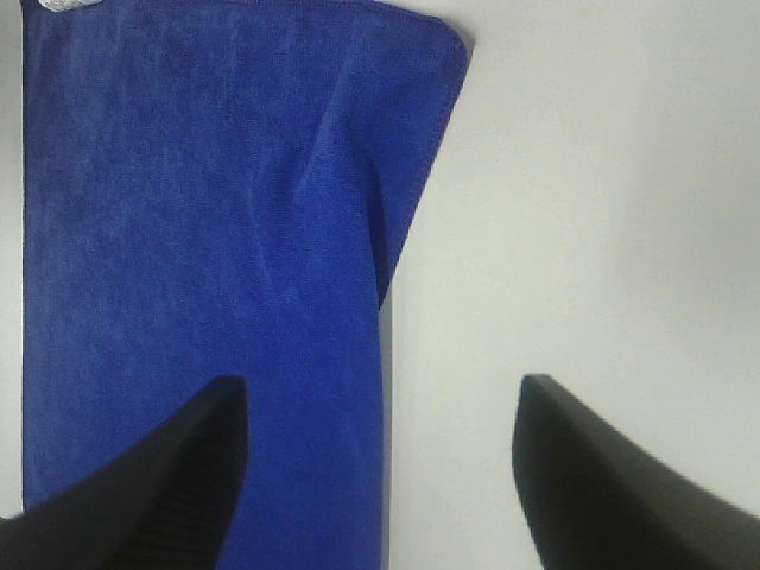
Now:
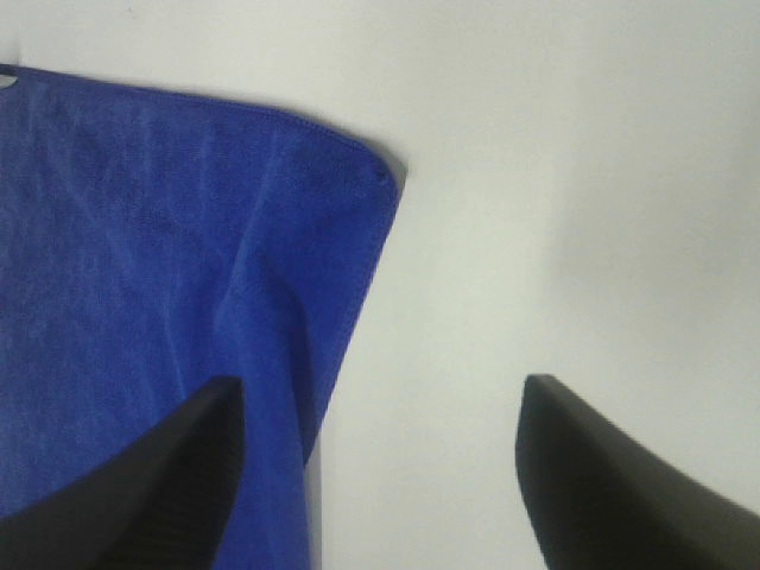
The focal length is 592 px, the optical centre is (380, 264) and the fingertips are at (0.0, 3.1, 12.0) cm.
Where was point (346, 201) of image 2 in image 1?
[421, 69]
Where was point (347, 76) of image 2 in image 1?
out of view
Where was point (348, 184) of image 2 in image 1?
[423, 56]
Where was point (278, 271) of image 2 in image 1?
[357, 139]
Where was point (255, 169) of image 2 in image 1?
[336, 54]
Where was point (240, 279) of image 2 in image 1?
[325, 145]
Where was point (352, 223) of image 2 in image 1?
[425, 91]
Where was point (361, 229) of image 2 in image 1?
[433, 96]
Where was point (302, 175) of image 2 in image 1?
[381, 50]
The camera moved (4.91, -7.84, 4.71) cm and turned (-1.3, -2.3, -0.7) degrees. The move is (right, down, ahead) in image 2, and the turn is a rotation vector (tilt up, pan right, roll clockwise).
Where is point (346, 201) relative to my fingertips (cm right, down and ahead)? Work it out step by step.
Same point in image 1: (421, 69)
Lens distortion: small
Corrected for the turn = (421, 69) rotated by (1.3, 2.3, 0.7) degrees = (448, 54)
Disparity in y = 54 - 201 = -147 px
Pixels from centre = 54 - 264 = -210 px
Depth = (focal length * move down - pixels from centre * move ahead) / disparity = (592 * (-7.84) - (-210) * 4.71) / (-147) = (-4641.28 - (-989.1)) / (-147) = -3652.18 / (-147) = 24.8 cm
Right of the camera = (x - centre x) * depth / focal length = (346 - 380) * 24.8 / 592 = -1.4 cm
Down from the camera = (y - centre y) * depth / focal length = (201 - 264) * 24.8 / 592 = -2.6 cm
From the fingertips = (right, down, depth) - fingertips = (-1.4, -2.6, 24.8) - (0.0, 3.1, 12.0) = (-1.4, -5.7, 12.8) cm
If I closed now, would that point be between the fingertips? no
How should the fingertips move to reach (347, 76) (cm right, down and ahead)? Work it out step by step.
Same point in image 1: out of view, so can't triangulate
Depth by eye ≈ 25.8 cm
Right of the camera = (x - centre x) * depth / focal length = (347 - 380) * 25.8 / 592 = -1.4 cm
Down from the camera = (y - centre y) * depth / focal length = (76 - 264) * 25.8 / 592 = -8.2 cm
From the fingertips = (right, down, depth) - fingertips = (-1.4, -8.2, 25.8) - (0.0, 3.1, 12.0) = (-1.4, -11.3, 13.8) cm
If I closed now, would that point be between the fingertips? no
